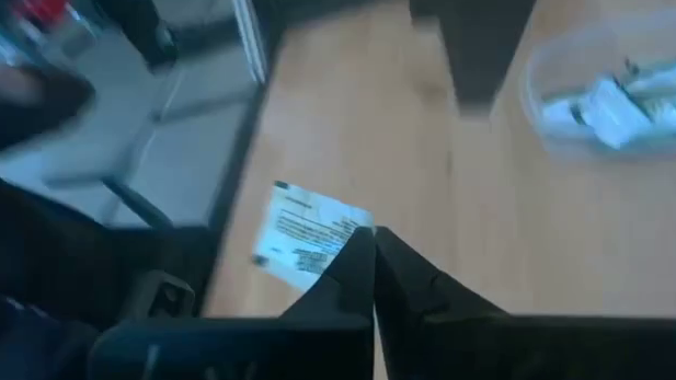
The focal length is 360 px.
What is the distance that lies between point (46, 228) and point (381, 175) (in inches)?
24.67

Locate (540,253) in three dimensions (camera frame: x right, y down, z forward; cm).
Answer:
(13.6, 4.3, 23.7)

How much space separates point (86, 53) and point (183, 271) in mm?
4061

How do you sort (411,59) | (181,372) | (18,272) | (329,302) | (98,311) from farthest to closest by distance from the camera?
(98,311)
(18,272)
(411,59)
(329,302)
(181,372)

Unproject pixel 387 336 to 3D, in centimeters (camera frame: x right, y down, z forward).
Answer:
(1.2, 3.5, 8.5)

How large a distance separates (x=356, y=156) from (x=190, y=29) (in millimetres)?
469

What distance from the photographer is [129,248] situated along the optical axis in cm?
76.6

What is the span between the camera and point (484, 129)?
11.96 inches

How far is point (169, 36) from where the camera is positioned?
61.1cm

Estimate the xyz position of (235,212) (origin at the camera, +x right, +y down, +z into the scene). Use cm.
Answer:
(-11.0, 2.5, 38.1)

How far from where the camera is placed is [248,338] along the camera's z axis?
3.3cm

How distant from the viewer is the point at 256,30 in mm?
494

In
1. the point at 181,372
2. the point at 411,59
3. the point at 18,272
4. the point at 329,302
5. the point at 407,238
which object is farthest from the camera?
the point at 18,272

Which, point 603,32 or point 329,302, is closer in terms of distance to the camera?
point 329,302

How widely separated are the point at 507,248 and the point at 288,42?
1.372 ft

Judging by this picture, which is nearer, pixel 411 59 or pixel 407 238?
pixel 407 238

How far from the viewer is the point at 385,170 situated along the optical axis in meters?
0.33

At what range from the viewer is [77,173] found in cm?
70.7

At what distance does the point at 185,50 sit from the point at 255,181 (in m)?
0.36

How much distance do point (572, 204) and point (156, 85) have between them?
265.6 centimetres

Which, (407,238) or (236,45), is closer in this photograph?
(407,238)

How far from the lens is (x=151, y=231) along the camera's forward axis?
77.6cm

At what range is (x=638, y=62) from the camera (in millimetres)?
270
